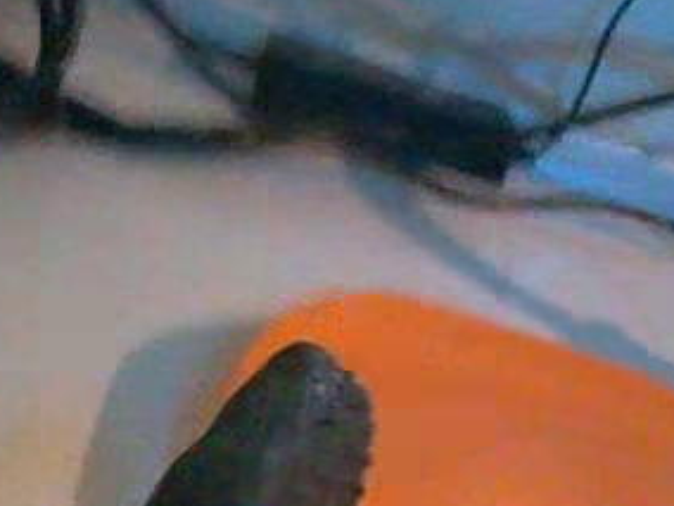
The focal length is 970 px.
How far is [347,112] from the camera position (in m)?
0.473

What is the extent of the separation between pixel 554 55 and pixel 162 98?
20.8 centimetres

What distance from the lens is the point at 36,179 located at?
0.347 metres

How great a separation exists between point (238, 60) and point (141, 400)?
10.52 inches

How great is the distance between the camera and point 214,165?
0.407 meters

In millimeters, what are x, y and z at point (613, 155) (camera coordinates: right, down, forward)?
(160, -56, 543)

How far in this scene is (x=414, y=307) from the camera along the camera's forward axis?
0.299 meters

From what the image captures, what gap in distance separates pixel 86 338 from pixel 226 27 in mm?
276

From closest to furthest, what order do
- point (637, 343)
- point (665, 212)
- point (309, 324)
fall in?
point (309, 324)
point (637, 343)
point (665, 212)

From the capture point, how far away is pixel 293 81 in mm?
468

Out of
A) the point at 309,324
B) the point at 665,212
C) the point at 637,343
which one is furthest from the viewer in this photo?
the point at 665,212

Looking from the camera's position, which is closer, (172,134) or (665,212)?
(172,134)

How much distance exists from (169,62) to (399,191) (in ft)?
0.429

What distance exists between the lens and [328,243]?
378 mm

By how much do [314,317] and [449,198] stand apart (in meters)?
0.208

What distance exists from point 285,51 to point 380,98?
0.050 m

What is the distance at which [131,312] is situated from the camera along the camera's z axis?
0.290 m

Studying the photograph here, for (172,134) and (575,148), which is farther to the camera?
(575,148)

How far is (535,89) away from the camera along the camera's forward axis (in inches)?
20.67

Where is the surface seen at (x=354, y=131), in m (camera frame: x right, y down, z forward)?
(0.010, -0.058, 0.477)

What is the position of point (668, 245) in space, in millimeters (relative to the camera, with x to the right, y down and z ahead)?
(181, -4, 505)

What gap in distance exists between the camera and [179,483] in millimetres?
77

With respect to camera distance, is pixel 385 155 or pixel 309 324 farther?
pixel 385 155
